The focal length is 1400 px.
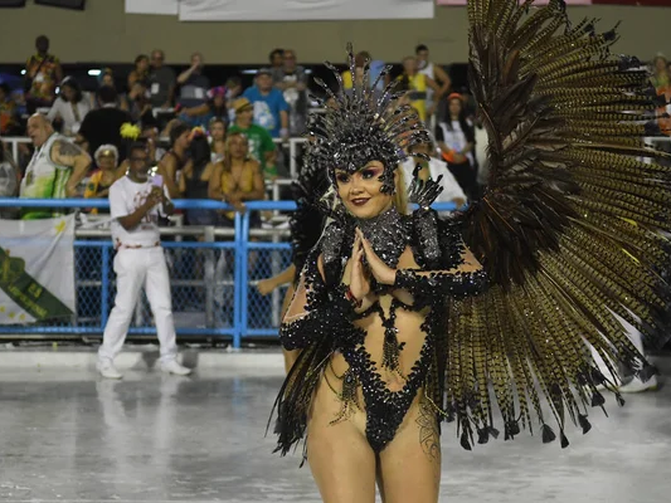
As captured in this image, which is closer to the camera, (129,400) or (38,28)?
(129,400)

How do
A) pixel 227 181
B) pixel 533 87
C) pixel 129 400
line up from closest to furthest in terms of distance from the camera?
pixel 533 87, pixel 129 400, pixel 227 181

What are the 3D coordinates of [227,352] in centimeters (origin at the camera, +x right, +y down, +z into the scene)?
(-97, 91, 1262)

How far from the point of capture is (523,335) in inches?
202

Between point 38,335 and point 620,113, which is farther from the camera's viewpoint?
point 38,335

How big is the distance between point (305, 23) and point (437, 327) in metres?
14.2

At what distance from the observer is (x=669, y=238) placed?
5.16m

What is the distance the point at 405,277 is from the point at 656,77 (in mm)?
11331

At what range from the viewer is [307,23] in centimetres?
1880

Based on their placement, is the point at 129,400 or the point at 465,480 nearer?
the point at 465,480

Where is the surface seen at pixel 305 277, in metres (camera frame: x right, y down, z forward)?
(-0.11, 0.09, 4.90)

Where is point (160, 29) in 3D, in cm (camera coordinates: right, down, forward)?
(-233, -296, 1866)

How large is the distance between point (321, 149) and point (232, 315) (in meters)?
7.89

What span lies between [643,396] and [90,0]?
10.6 meters

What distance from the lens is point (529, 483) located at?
787 centimetres

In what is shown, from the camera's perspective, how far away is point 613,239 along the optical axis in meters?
5.12

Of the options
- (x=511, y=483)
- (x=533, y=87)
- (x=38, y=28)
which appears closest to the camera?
(x=533, y=87)

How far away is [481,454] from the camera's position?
28.6 feet

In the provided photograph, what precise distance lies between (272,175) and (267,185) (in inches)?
5.7

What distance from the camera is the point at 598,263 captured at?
16.8 ft

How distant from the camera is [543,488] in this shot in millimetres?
7740

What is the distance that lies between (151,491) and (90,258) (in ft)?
17.1

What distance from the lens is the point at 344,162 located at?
4773mm
